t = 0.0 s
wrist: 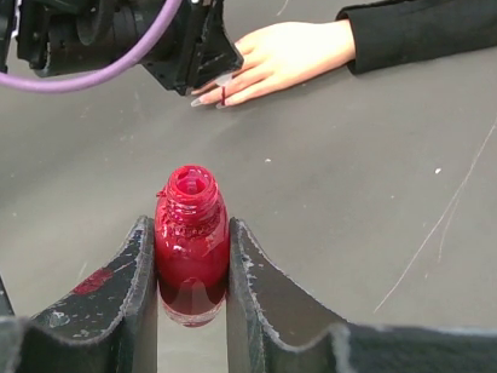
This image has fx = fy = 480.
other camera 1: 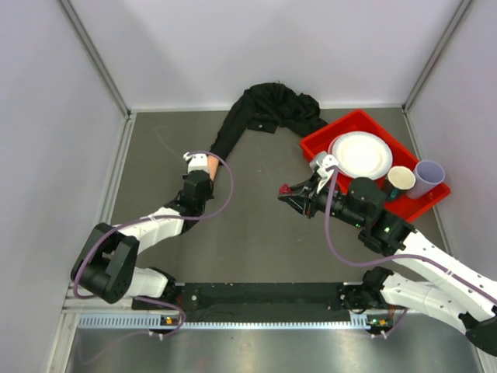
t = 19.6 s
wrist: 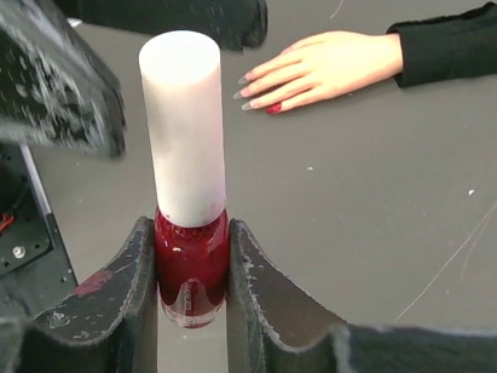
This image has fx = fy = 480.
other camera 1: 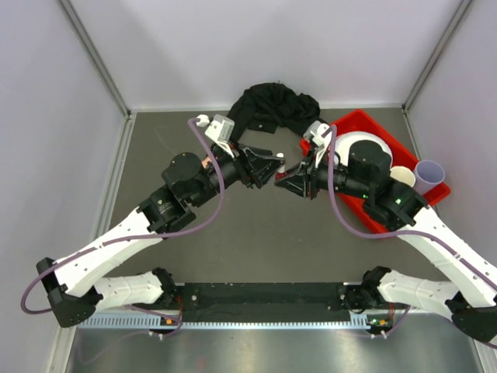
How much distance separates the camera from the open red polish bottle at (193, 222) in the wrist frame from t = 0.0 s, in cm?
Somewhere near 11.3 centimetres.
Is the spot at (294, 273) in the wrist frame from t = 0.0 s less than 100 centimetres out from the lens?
yes
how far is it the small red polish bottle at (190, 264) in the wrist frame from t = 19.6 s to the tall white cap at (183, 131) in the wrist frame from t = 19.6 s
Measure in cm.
I'd say 3.9 centimetres.
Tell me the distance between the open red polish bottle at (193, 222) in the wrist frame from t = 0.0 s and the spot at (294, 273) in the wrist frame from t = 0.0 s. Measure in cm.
Roughly 32.2 centimetres in a straight line.
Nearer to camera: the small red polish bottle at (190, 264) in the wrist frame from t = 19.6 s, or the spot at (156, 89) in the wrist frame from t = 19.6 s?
The spot at (156, 89) in the wrist frame from t = 19.6 s sits closer.
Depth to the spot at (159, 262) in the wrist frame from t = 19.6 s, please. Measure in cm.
Estimated at 12.0 centimetres.
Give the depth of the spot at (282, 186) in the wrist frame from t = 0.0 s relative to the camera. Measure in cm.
Maybe 47.0 centimetres.
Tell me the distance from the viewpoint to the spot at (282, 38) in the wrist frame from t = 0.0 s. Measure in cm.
Estimated at 52.1 centimetres.
